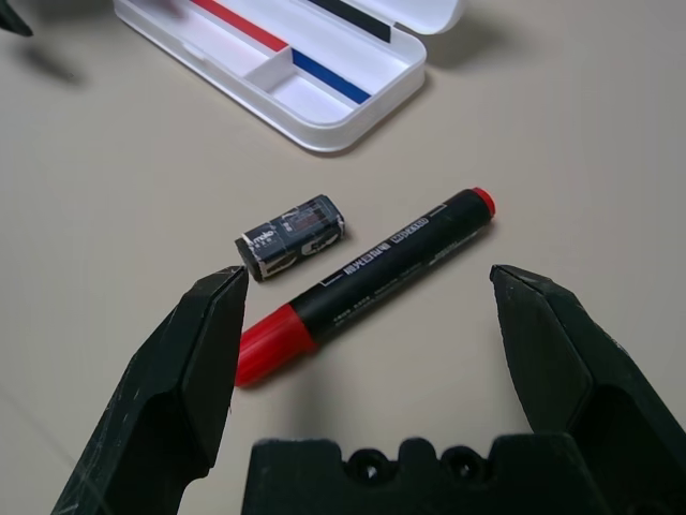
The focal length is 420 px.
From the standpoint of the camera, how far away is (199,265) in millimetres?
175

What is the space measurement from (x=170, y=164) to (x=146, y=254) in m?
0.048

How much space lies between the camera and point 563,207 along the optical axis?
0.186 meters

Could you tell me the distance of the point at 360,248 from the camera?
177mm

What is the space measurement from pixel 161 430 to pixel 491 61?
0.245 metres

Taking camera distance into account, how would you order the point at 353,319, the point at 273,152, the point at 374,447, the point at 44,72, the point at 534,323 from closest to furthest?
the point at 534,323, the point at 374,447, the point at 353,319, the point at 273,152, the point at 44,72

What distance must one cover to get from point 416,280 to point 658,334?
0.092 meters

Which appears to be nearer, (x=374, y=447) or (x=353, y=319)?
(x=374, y=447)

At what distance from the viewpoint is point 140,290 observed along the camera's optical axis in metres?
0.169

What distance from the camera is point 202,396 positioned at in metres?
0.082

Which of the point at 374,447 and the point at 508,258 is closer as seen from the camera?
the point at 374,447

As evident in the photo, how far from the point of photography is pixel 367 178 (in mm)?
196

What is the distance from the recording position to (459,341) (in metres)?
0.157

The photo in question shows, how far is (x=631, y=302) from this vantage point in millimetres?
164

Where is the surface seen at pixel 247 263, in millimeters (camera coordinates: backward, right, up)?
(-167, -35, -2)

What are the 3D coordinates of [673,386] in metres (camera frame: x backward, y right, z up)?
(-0.147, 0.119, -0.046)

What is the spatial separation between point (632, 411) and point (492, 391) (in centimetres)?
8.1

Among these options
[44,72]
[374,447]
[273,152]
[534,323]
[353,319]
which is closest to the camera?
[534,323]

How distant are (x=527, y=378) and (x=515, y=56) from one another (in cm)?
20.7

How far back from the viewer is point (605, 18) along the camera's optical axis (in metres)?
0.255

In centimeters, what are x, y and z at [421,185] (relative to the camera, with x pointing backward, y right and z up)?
(-19.3, 3.9, 3.3)

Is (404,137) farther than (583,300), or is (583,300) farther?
(404,137)

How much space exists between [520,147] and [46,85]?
0.256 metres
